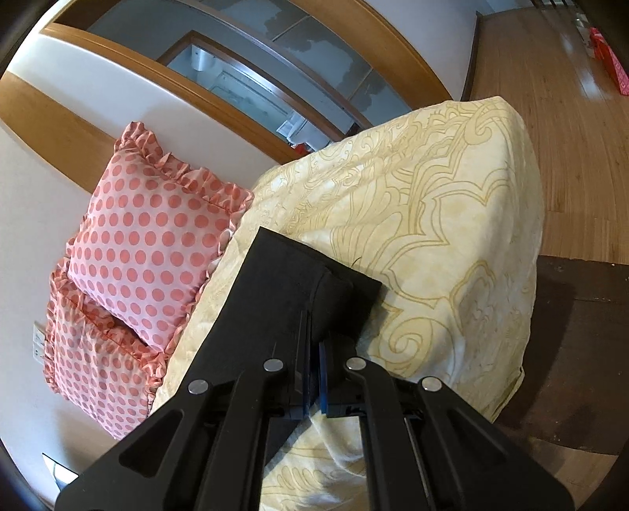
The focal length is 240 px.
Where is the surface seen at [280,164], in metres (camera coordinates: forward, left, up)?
(0.696, 0.102, 0.276)

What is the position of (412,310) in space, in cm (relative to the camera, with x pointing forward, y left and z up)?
(9.4, -4.1, -2.3)

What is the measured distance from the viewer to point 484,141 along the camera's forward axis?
0.313 feet

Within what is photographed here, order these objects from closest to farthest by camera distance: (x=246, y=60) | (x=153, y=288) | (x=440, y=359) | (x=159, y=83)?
(x=440, y=359) < (x=153, y=288) < (x=159, y=83) < (x=246, y=60)

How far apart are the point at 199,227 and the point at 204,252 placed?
0.052 metres

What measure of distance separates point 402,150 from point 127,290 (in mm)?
547

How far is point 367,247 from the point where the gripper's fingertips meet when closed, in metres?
0.051

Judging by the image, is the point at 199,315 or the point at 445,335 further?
the point at 199,315

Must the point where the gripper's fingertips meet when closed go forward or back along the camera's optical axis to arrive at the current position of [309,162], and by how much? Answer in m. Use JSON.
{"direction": "forward", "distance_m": 0.161}

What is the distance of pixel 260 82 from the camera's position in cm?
173.9

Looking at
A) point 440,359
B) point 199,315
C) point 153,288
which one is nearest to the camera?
point 440,359

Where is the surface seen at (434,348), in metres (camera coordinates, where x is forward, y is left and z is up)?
(0.079, -0.045, -0.035)

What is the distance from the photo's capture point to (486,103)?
0.335 feet

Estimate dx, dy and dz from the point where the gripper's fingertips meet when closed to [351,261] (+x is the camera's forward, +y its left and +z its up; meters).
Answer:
(0.009, -0.020, 0.033)

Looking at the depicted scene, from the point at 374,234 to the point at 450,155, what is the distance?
6.5 cm

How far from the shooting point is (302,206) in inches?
9.72

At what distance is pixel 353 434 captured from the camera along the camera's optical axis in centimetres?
8.1

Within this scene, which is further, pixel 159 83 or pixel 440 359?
pixel 159 83

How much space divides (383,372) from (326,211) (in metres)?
0.142

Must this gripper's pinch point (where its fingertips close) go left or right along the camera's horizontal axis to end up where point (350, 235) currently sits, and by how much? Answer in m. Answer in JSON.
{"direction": "right", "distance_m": 0.022}

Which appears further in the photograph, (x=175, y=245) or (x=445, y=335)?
(x=175, y=245)

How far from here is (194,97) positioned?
1.740 ft

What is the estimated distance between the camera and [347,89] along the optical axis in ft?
3.631

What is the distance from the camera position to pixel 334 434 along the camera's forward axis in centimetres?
8.5

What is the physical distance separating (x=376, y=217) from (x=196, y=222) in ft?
1.340

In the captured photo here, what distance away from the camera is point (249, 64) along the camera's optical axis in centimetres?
157.2

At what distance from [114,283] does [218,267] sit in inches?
10.47
